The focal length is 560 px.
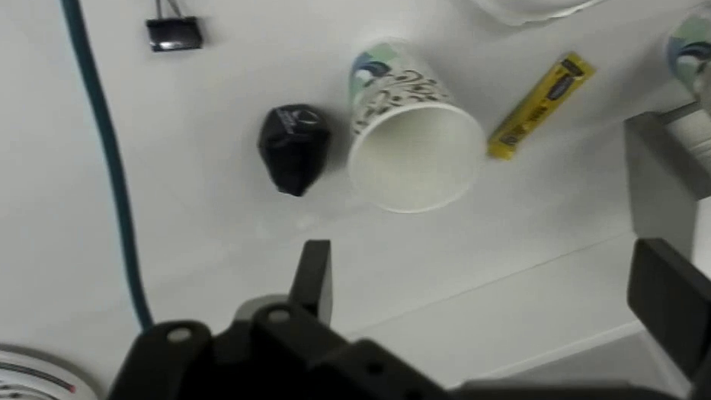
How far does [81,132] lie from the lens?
442 millimetres

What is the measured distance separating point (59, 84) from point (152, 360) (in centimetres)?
37.4

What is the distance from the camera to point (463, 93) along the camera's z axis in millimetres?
459

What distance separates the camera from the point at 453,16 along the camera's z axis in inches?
16.20

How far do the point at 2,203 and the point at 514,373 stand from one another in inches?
19.63

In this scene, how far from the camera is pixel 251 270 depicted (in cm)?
57.2

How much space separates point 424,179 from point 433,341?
0.309 meters

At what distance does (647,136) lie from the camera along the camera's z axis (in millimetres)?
484

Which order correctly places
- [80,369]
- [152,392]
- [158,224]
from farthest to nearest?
[80,369]
[158,224]
[152,392]

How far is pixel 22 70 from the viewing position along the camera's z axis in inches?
15.84

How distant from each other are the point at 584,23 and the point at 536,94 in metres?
0.066

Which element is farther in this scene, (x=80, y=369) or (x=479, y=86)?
(x=80, y=369)

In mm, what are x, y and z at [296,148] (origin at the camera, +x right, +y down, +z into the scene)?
(-43, -38, 419)

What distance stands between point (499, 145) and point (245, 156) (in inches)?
8.76

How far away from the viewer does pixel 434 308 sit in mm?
656

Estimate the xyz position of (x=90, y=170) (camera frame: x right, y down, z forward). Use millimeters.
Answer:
(-216, -24, 466)

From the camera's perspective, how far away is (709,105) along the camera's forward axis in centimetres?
40.4

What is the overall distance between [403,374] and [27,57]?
407 millimetres

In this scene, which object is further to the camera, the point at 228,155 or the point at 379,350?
the point at 228,155

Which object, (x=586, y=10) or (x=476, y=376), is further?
(x=476, y=376)

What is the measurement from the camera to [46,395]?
0.625 m

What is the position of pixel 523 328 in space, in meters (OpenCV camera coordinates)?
(0.181, 0.138, 0.598)

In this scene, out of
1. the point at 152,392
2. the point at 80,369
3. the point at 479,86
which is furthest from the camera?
the point at 80,369
